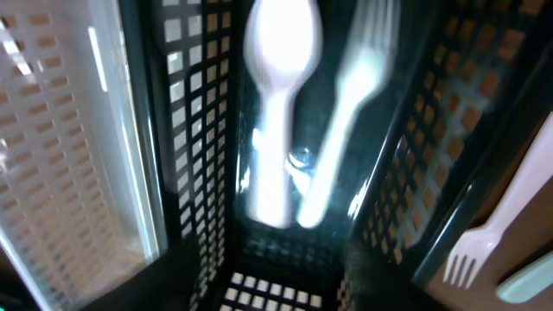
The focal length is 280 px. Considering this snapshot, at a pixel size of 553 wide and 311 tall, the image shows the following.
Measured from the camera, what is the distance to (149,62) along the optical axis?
0.10 m

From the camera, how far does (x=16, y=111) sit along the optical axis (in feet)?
0.56

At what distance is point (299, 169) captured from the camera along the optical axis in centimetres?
20.5

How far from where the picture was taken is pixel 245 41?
16.3 cm

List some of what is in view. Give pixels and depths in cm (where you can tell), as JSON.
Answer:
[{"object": "black basket", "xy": [194, 130], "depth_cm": 14.2}, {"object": "loose fork", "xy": [488, 238], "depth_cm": 19.1}, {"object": "clear basket", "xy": [69, 130]}, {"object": "white spoon", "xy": [276, 112], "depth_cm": 18.3}]

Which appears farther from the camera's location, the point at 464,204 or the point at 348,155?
the point at 348,155

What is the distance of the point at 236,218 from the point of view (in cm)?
24.3

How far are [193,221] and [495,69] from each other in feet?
0.52

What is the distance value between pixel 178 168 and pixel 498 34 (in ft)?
0.45

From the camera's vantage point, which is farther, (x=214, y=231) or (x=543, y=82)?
(x=214, y=231)

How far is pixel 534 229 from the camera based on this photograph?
18.7 centimetres

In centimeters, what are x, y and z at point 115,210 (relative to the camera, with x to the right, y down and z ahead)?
(-16.0, 5.7, 28.1)

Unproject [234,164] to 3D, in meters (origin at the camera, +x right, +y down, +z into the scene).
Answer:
(-0.030, 0.008, 0.211)

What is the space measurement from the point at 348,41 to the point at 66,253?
0.905 feet

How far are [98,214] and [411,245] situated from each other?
10.50 inches

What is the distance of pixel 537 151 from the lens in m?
0.15

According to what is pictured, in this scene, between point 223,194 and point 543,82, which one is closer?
point 543,82

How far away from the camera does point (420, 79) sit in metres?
0.15
